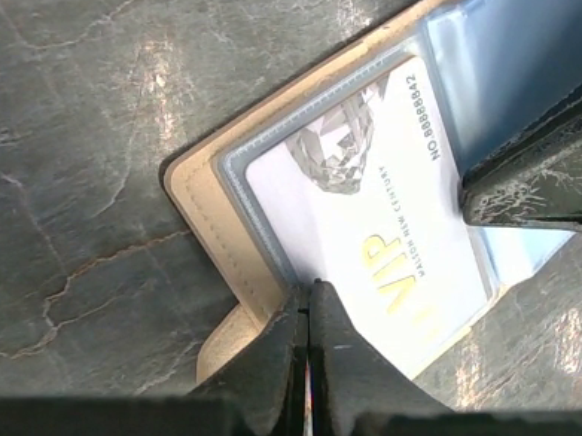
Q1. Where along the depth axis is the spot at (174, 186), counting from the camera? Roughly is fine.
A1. 13 cm

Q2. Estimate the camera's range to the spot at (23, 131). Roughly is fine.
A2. 11 cm

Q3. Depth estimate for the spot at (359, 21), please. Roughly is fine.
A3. 14 cm

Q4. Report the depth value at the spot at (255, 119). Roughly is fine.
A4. 13 cm

